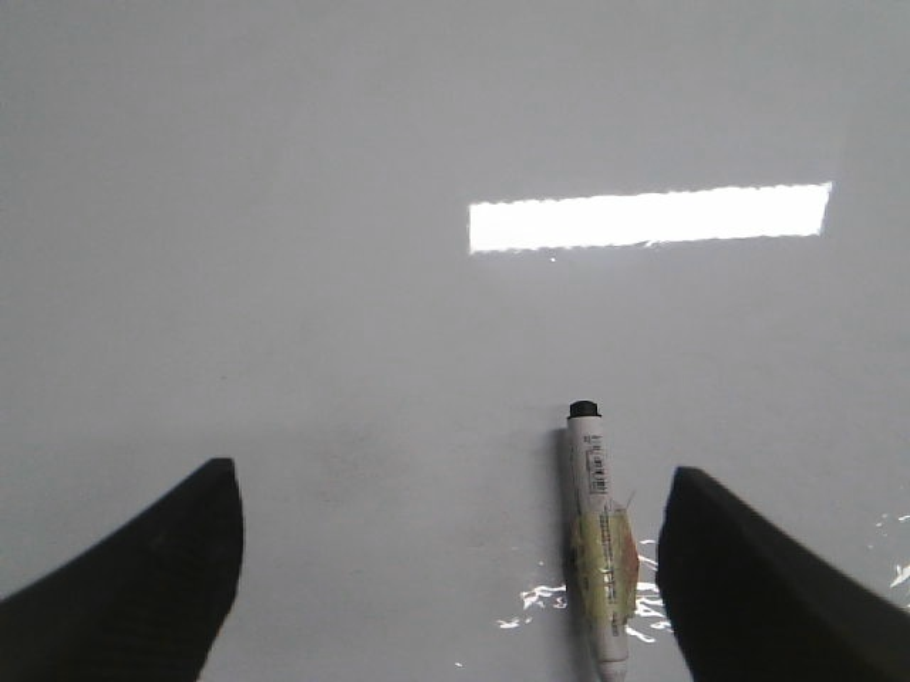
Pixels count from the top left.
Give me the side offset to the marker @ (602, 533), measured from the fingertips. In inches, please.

2.6 to the right

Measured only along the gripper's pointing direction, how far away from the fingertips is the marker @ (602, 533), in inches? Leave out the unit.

6.0

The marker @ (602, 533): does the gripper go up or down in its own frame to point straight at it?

down

